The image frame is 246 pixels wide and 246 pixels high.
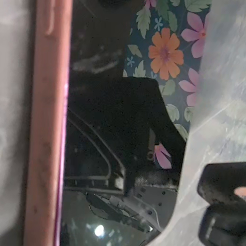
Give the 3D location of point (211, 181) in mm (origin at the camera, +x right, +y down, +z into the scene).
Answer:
(39, 25, 155)

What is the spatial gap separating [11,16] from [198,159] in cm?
17.9

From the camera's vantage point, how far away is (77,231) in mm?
93

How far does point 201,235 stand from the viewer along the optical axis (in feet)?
0.411

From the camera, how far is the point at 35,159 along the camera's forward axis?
8.0cm

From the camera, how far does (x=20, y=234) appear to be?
0.092 metres

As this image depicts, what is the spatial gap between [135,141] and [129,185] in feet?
0.049

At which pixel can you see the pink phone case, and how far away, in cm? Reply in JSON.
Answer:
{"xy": [50, 71], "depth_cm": 7.2}

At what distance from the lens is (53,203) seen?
0.081 meters

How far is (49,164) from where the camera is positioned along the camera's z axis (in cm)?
7.8

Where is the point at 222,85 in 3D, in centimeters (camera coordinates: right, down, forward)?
(6.3, -2.4, 22.3)

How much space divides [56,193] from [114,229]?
3.6 centimetres

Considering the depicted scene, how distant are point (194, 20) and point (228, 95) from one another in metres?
0.139

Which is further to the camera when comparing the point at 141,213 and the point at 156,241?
the point at 156,241

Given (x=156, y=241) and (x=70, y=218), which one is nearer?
(x=70, y=218)

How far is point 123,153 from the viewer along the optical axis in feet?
0.338

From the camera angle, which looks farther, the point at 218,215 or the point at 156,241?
the point at 156,241

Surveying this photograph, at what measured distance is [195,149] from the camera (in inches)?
8.38
